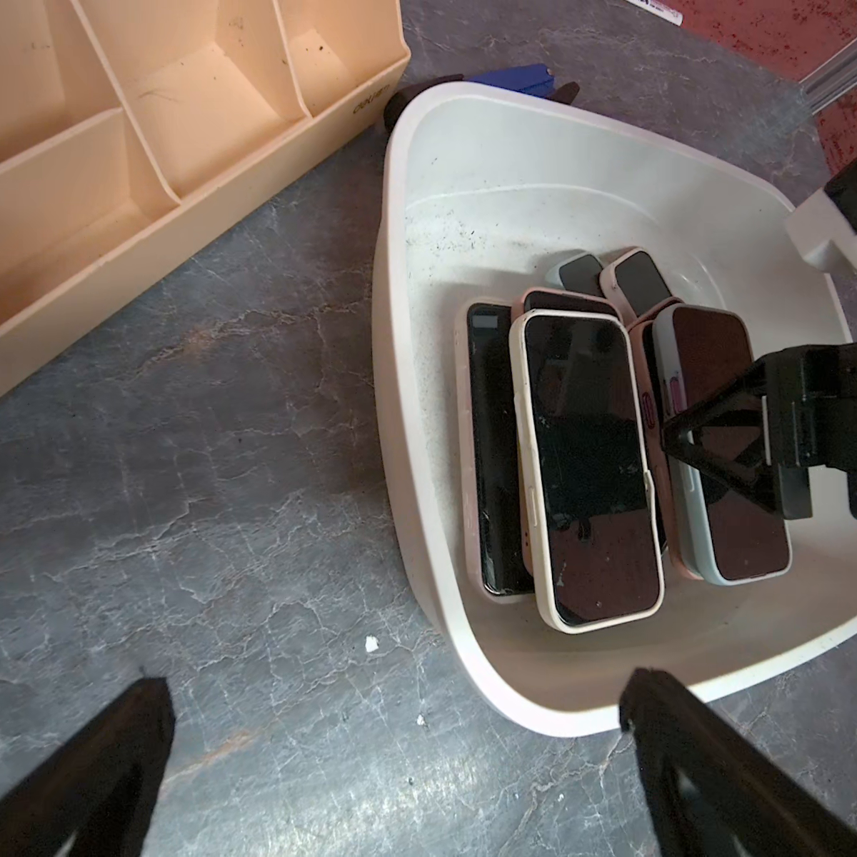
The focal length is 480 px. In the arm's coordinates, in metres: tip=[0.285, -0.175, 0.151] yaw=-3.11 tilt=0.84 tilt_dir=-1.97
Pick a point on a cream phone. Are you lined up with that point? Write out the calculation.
Cream phone: pixel (585, 468)
Going straight down, the gripper lands at: (271, 625)
Gap right in the picture ~ 0.143 m
Gap up in the picture ~ 0.069 m
Picture right, in the arm's axes = (cos(yaw), sin(yaw)) = (cos(-3.11), sin(-3.11)) = (-1.000, -0.032)
Picture up, in the arm's axes = (-sin(yaw), cos(yaw)) = (0.032, -1.000)
Move = gap right * picture right + gap up * picture up = 0.143 * (-1.000, -0.032) + 0.069 * (0.032, -1.000) = (-0.141, -0.074) m
Goal = tip + move = (0.285, -0.175) + (-0.141, -0.074) = (0.144, -0.249) m
Length of the move = sqrt((-0.141)**2 + (-0.074)**2) = 0.159 m
Lined up (within 0.02 m)? 0.159 >= 0.02, so no
